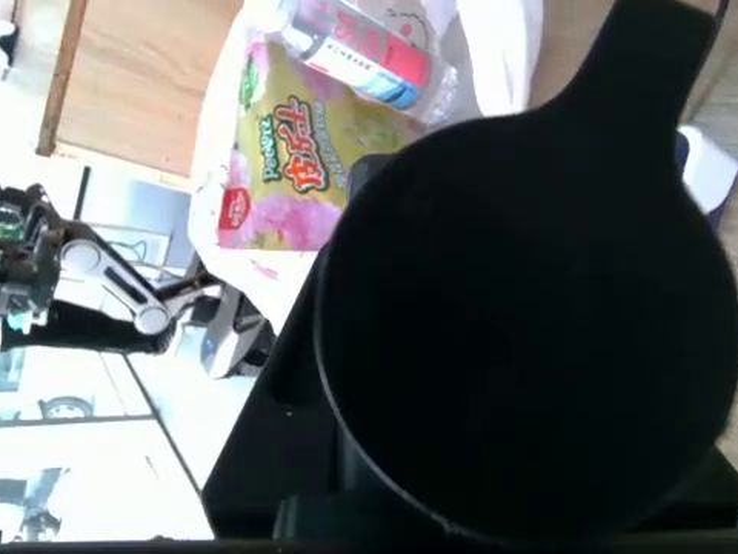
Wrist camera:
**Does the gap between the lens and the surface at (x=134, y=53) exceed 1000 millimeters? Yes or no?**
No

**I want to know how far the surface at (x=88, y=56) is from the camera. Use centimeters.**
62.5 centimeters

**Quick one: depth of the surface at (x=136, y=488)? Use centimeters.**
285.2 centimeters

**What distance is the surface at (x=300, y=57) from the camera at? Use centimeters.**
38.4 centimeters

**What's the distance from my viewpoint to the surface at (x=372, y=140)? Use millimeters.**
438 millimeters

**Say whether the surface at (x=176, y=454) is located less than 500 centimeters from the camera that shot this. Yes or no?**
Yes

